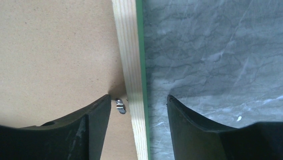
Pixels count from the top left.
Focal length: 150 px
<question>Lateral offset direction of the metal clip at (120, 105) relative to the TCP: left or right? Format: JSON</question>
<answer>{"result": "left"}</answer>
